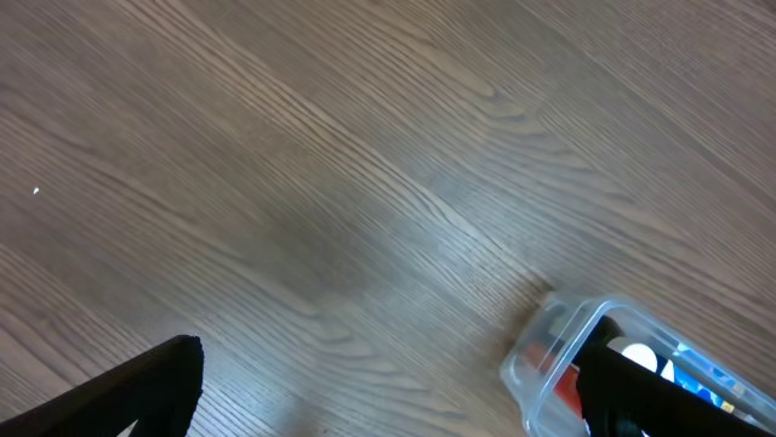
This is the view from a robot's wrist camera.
tool tip to the container seen at <537, 350>, distance please
(in mm)
357 millimetres.
